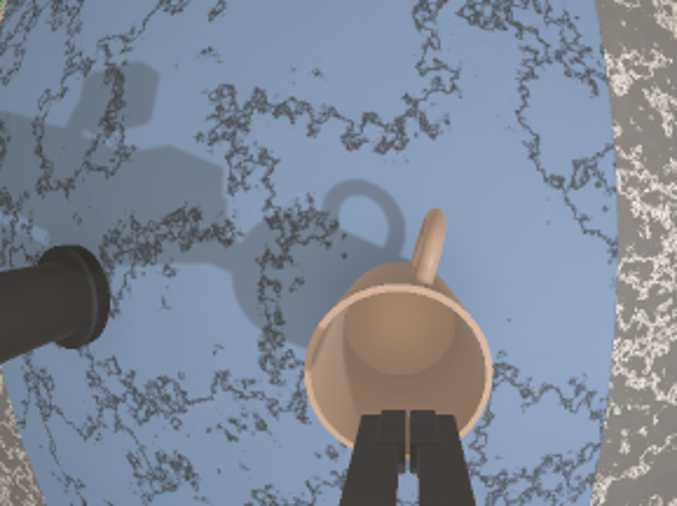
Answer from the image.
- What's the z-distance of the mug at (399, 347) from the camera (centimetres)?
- 28 cm.
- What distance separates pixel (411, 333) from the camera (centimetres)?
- 28 cm.
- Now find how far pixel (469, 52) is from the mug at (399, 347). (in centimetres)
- 22 cm.
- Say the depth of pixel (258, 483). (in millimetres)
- 314 mm.
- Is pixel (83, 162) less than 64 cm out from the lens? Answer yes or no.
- Yes.
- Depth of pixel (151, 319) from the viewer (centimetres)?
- 32 cm.
